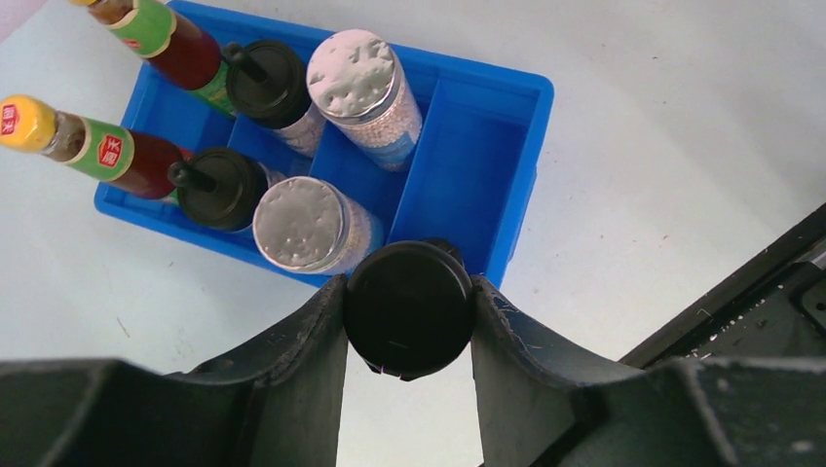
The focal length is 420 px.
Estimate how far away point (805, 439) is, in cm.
3.0
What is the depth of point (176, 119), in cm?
40.3
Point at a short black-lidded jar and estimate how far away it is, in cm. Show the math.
Position in the image: (268, 92)
Edge pixels: (224, 51), (324, 121)
Apparent span = sqrt((324 - 224)^2 + (121 - 51)^2) = 122 px
Physical span ≈ 9.5 cm
Distance from the camera = focal length * physical span / apparent span = 420 * 9.5 / 122 = 32.7 cm
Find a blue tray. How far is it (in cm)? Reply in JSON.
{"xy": [457, 199], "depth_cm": 38.7}
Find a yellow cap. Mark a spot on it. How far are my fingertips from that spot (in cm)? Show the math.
Where the fingertips would meet: pixel (410, 284), depth ≈ 14.9 cm
Yellow cap: pixel (26, 125), depth ≈ 24.1 cm
Forward = object depth - fingertip depth = 24.1 - 14.9 = 9.2 cm
Right of the fingertips ≈ -22.4 cm
Down from the fingertips ≈ -8.1 cm
Total distance = sqrt(forward^2 + right^2 + down^2) = sqrt(9.2^2 + (-22.4)^2 + (-8.1)^2) = 25.5 cm
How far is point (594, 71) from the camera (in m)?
0.384
